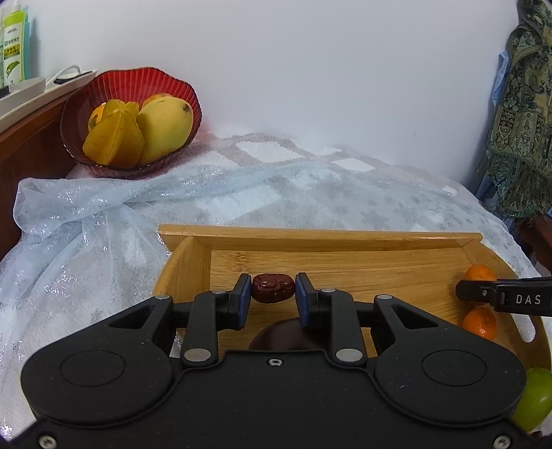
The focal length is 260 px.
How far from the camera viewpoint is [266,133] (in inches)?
19.79

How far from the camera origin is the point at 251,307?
0.584 ft

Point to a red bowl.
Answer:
(113, 82)

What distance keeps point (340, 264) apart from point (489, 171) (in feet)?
1.854

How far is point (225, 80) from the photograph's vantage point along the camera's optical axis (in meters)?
0.426

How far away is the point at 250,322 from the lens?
6.62 inches

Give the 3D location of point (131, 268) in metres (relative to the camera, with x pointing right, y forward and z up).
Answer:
(-0.118, 0.187, -0.037)

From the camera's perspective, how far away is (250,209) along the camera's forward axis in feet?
0.906

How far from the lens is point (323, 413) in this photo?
42 millimetres

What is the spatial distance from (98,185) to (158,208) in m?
0.073

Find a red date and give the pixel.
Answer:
(273, 293)

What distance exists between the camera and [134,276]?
0.182 metres

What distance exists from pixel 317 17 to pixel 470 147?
528 millimetres

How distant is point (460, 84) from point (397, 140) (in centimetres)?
23.2

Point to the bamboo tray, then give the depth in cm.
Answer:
[311, 238], 22.0 cm

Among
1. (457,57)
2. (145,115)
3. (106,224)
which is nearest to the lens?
(106,224)

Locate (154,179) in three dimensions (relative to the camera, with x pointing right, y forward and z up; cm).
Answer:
(-12.9, 25.0, 4.7)

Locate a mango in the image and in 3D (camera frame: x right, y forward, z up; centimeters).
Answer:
(165,127), at (-13.6, 28.3, 11.9)

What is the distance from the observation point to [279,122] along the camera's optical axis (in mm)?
493

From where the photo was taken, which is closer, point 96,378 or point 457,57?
point 96,378

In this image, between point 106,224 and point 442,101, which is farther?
point 442,101
